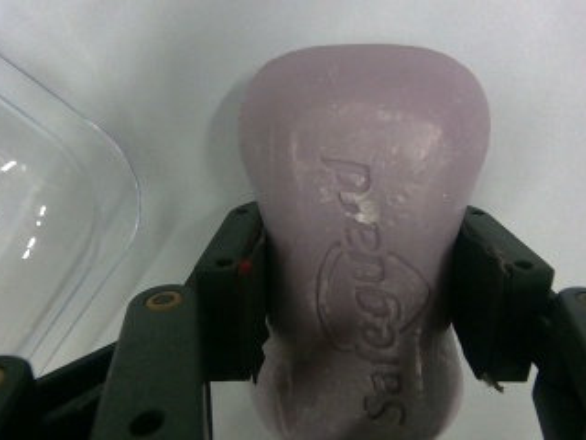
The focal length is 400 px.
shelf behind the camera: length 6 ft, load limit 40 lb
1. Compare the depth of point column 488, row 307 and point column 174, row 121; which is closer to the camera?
Point column 488, row 307
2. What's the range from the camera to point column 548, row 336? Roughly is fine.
7 centimeters
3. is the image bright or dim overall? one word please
dim
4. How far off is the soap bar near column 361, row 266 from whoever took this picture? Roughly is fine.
7 centimeters
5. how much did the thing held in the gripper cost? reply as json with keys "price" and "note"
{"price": null, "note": "can't tell the price from the photo"}
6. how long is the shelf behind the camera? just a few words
6 ft long
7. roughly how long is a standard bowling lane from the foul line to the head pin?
it's about 60 feet, or roughly 18 metres.
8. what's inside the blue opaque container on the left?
it's clear, not blue, and looks empty
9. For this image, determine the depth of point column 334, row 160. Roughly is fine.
7 centimeters
